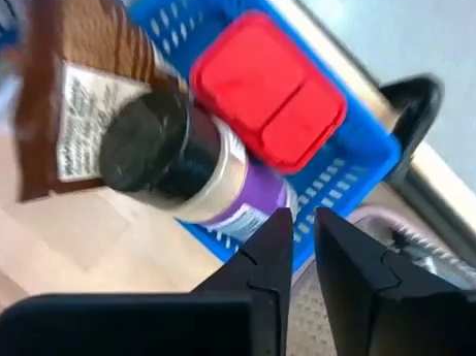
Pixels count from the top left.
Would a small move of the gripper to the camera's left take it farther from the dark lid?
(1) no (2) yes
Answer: 1
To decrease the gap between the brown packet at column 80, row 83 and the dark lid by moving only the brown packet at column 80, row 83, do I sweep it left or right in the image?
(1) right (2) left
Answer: 1
